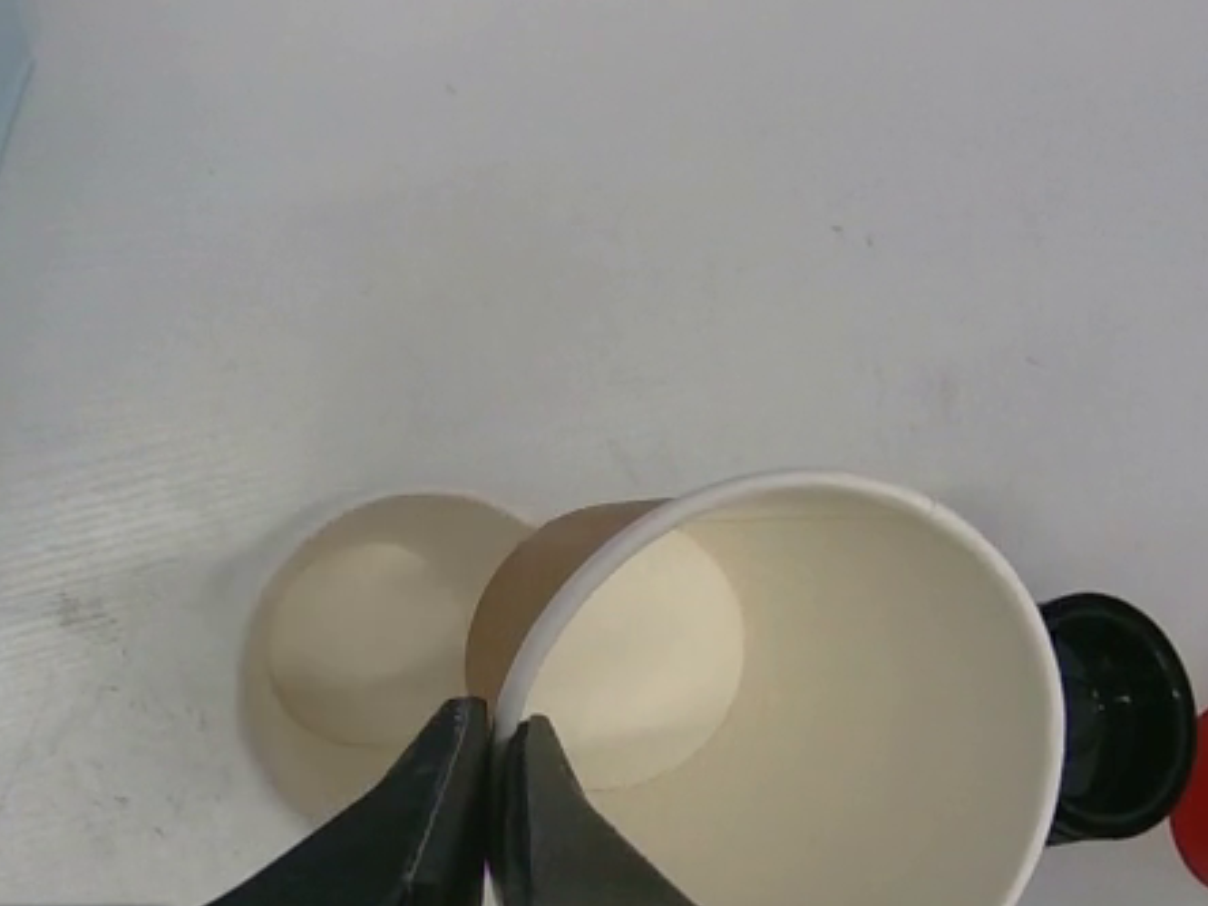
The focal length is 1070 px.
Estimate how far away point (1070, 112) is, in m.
0.518
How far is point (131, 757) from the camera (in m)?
0.381
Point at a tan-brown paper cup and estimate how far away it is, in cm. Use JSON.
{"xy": [790, 670], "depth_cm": 21.0}
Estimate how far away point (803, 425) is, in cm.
47.1
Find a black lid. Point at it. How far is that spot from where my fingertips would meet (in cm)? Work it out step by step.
Where the fingertips would meet: at (497, 731), depth ≈ 14.9 cm
Black lid: at (1127, 689), depth ≈ 41.7 cm
Forward = object depth − fingertip depth = 41.7 − 14.9 = 26.8 cm
Right of the fingertips ≈ 23.8 cm
Down from the fingertips ≈ 1.5 cm
Total distance = √(forward² + right² + down²) = √(26.8² + 23.8² + 1.5²) = 35.9 cm
